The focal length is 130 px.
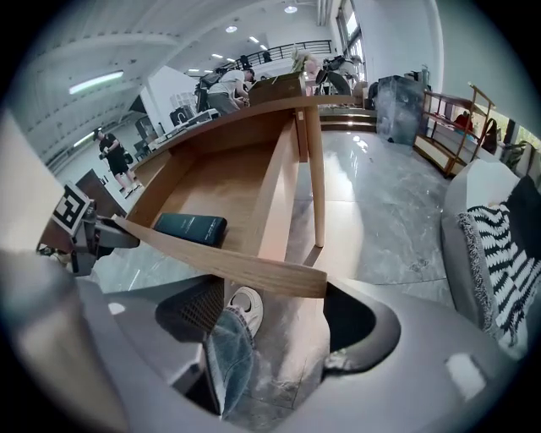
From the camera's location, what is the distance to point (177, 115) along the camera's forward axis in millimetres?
2428

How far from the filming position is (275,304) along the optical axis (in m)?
0.35

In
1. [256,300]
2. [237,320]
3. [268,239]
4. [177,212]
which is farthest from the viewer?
[256,300]

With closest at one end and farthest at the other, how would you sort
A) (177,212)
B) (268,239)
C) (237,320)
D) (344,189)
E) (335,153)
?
1. (268,239)
2. (177,212)
3. (237,320)
4. (344,189)
5. (335,153)

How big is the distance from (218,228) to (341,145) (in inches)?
57.15

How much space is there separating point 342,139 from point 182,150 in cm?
161.5

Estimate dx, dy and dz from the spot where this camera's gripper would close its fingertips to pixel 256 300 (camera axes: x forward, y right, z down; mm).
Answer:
(228, -41, 198)

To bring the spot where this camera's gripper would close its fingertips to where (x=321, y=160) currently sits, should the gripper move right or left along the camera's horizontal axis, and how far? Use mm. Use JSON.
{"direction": "right", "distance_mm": 120}

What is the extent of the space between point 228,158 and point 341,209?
52.0 cm

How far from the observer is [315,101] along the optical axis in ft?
0.50

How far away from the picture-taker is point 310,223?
0.54 meters

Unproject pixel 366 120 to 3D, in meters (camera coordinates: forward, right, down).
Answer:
(1.496, 1.502, -1.522)

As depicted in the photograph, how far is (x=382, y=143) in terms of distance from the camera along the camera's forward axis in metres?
1.07

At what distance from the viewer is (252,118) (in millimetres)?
259

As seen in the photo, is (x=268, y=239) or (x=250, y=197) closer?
(x=268, y=239)

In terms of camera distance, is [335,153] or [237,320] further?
[335,153]

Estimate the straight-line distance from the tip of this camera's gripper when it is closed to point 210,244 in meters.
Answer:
0.09

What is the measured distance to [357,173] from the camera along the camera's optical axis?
2.405 ft

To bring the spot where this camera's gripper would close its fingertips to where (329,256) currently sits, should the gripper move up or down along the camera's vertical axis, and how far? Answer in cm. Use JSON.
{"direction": "down", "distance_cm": 9.5}

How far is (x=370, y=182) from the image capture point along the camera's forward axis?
2.143 ft

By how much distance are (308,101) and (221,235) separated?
23.7 cm

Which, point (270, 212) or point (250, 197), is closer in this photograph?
point (270, 212)

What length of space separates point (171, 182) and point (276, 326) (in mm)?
509

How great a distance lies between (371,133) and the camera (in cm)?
136.7

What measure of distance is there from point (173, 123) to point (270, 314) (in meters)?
4.57

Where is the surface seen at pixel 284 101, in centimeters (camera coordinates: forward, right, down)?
(15.2, 1.7, -16.9)

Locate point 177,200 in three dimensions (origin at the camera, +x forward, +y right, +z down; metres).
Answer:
(0.267, -0.232, -0.035)
